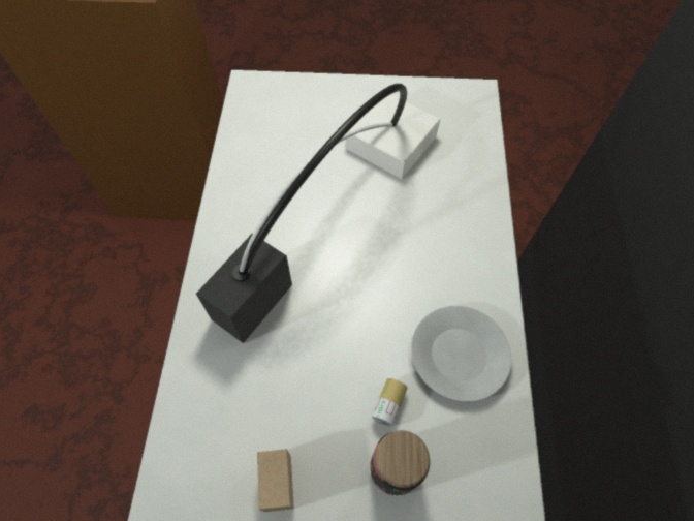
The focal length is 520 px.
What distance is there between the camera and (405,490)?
63.4 centimetres

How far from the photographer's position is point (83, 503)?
147.1 cm

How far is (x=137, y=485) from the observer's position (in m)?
0.72

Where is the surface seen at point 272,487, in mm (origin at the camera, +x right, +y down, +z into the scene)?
(-96, 291, 662)

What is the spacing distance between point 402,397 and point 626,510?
1.980 ft

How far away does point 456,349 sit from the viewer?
2.672ft

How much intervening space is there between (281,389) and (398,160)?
0.45 metres

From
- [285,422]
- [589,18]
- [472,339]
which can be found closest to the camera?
[285,422]

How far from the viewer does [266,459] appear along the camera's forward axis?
0.68 meters

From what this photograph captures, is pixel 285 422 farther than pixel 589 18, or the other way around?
pixel 589 18

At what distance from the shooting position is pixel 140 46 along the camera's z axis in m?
1.23

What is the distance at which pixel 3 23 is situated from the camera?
1.19 metres

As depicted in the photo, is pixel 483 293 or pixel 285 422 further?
pixel 483 293

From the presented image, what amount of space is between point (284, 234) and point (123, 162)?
97.9 cm

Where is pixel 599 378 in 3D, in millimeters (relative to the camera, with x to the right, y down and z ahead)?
(556, 260, 1163)

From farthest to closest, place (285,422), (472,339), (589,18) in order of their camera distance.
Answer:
1. (589,18)
2. (472,339)
3. (285,422)

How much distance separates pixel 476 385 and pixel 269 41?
82.17 inches

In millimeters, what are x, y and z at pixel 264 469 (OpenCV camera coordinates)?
(-107, 272, 672)

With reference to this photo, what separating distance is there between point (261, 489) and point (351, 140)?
0.62 metres

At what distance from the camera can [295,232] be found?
3.012 feet

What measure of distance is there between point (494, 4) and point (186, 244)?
1864 millimetres

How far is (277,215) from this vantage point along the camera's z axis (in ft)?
2.27

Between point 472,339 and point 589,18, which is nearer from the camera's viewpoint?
point 472,339
